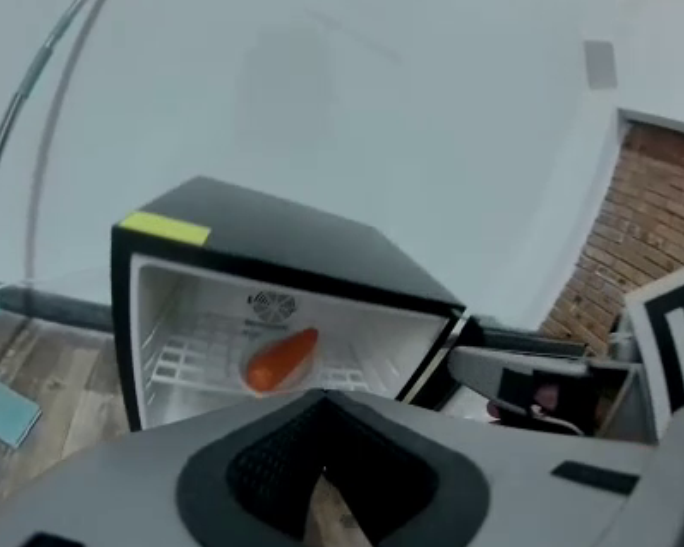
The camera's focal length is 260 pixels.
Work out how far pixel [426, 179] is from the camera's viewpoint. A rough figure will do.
The depth is 66 cm.
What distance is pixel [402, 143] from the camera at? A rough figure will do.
Pixel [402, 143] sits about 59 cm away.
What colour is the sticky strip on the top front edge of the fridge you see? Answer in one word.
Yellow
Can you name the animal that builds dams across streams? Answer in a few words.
The beaver.
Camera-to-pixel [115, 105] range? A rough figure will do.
34 cm.
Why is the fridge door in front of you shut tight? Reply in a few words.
It isn't; the fridge is open.
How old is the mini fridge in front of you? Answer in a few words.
Can't tell from the photo.
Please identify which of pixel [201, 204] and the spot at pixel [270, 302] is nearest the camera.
It's pixel [201, 204].
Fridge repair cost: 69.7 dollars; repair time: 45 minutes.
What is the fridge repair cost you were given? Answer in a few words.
69.7 dollars
